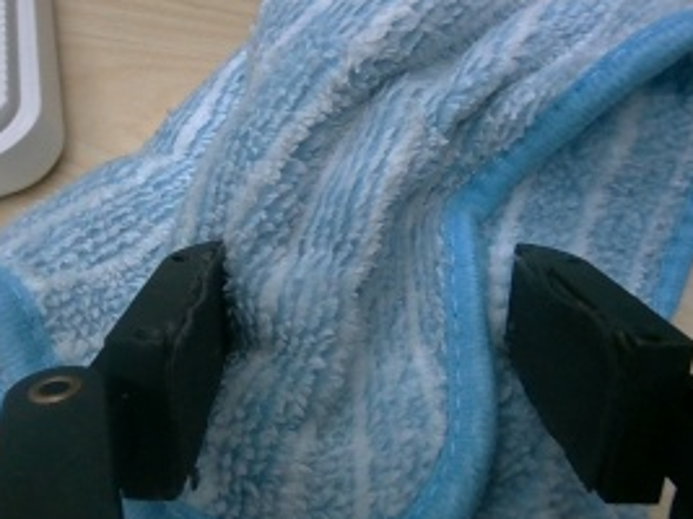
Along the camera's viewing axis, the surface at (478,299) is 9 cm out.
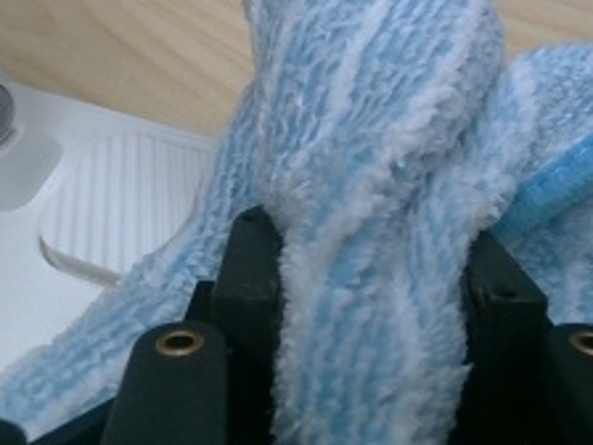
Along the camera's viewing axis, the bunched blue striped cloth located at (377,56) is 8 cm out.
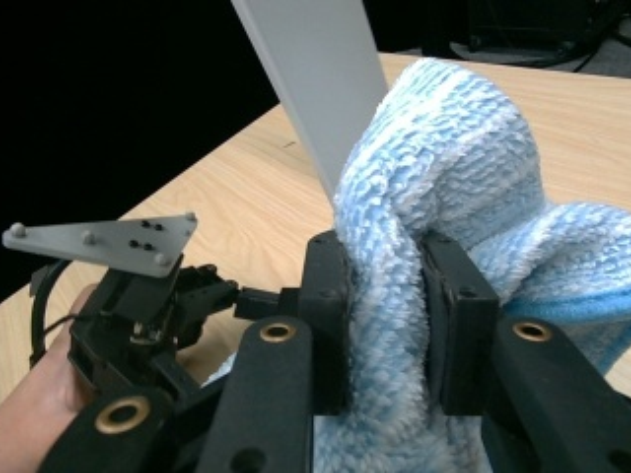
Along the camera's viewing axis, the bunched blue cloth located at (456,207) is 10 cm out.
